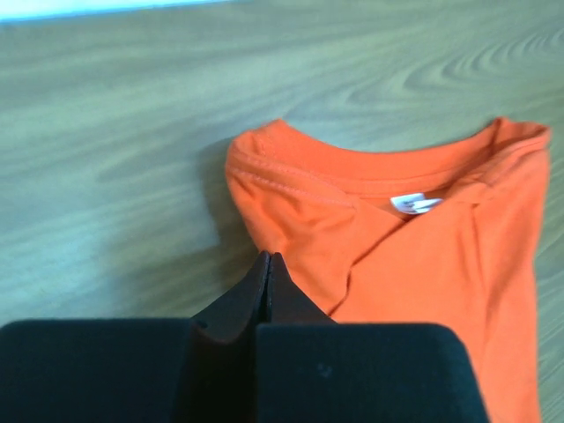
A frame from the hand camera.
On which side of the gripper does the orange t-shirt at (x=451, y=264) appear in the picture, right or left?
right
Which way, right or left, should the white label be shifted to be centred horizontally in the image?
left
Is the gripper's fingertip position short of the white label after moving 3 centimeters forward? Answer yes or no.
yes
